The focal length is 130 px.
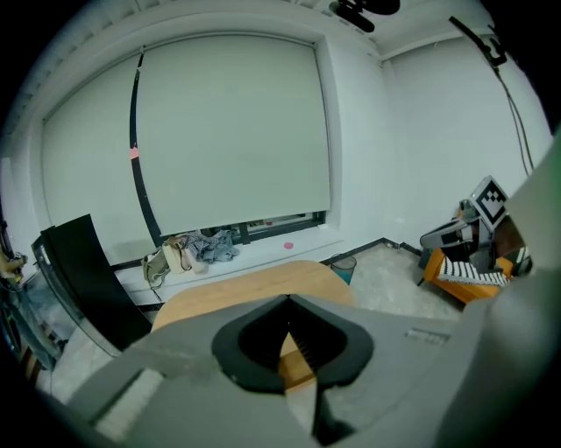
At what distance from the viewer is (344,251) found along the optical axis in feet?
4.622

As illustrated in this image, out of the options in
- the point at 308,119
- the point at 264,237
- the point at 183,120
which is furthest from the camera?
the point at 264,237

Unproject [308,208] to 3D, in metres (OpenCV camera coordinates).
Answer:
(0.260, -0.162, 1.275)

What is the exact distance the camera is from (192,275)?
35.30 inches

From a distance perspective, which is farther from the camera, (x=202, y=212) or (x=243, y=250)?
(x=243, y=250)

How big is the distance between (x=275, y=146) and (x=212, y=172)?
0.557 m

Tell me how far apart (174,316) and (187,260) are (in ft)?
1.638

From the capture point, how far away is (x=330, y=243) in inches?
50.43

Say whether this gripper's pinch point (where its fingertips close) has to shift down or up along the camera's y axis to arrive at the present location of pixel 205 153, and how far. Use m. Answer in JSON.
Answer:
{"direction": "up", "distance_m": 0.614}

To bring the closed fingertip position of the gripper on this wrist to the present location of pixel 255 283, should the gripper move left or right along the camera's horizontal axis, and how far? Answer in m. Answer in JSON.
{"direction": "left", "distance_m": 0.151}

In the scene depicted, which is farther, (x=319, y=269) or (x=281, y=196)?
(x=281, y=196)

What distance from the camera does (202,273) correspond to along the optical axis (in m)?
0.920

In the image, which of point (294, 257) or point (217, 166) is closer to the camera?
point (217, 166)

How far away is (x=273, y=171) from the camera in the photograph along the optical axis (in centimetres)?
106.5

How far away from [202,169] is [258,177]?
46.0 centimetres

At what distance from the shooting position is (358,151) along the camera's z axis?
1.055m

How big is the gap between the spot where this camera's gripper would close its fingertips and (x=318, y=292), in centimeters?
57.0

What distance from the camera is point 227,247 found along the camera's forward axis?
1.051 m

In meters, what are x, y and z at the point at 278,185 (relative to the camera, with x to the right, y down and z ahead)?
(-0.029, -0.350, 1.120)

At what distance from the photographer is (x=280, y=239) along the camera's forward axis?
1311 millimetres

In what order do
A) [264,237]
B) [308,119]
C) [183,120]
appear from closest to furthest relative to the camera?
[183,120], [308,119], [264,237]

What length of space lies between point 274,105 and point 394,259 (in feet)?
6.745

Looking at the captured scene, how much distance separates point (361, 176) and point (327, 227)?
2.145ft

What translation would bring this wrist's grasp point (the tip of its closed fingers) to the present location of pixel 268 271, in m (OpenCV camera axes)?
(-0.087, 0.232, 0.665)

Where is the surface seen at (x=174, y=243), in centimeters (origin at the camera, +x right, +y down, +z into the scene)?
(-82.4, 14.4, 85.0)

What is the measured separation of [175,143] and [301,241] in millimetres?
1366

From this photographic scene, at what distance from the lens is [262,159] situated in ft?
3.316
